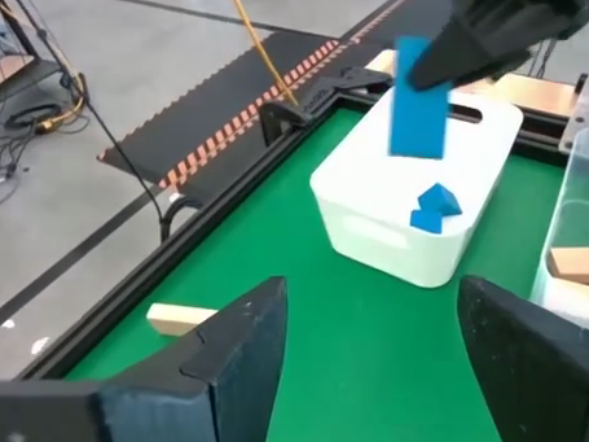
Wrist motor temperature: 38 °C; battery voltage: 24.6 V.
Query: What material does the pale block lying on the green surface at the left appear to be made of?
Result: Light-coloured wood
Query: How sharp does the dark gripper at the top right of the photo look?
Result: Blurry, out of focus
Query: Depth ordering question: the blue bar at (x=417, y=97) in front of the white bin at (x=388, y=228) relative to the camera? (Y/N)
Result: Y.
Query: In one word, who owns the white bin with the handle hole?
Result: Unknown
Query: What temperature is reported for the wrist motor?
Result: The wrist motor temperature is reported as 38 °C.
